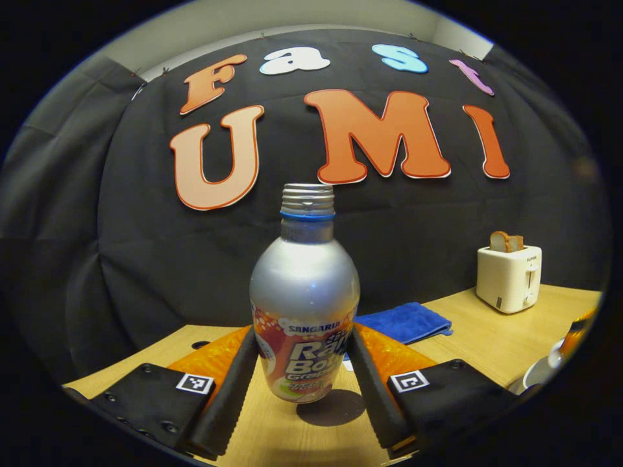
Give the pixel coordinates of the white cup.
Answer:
[538, 371]

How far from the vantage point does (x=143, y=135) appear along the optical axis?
46.0 centimetres

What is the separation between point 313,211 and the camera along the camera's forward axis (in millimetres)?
88

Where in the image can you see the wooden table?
(488, 337)

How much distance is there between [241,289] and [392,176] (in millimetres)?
461

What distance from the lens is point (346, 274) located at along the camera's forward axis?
3.67 inches

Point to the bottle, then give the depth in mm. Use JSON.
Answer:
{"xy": [304, 305], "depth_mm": 83}

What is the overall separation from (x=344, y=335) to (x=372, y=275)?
14.85 inches

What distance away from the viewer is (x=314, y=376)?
0.100m

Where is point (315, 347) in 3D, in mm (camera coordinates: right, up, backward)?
(3, -66, -90)

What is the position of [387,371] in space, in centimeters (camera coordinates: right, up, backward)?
(3.6, -7.1, -7.0)

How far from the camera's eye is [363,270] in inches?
17.76

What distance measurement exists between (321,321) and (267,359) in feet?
0.190

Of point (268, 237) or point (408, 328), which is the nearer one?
point (408, 328)

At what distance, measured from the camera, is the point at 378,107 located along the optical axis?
41.0 cm

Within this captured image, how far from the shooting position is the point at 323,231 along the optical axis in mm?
92

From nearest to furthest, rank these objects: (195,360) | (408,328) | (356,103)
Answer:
(195,360), (408,328), (356,103)

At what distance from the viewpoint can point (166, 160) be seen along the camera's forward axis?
454mm

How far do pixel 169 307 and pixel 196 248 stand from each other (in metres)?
0.240
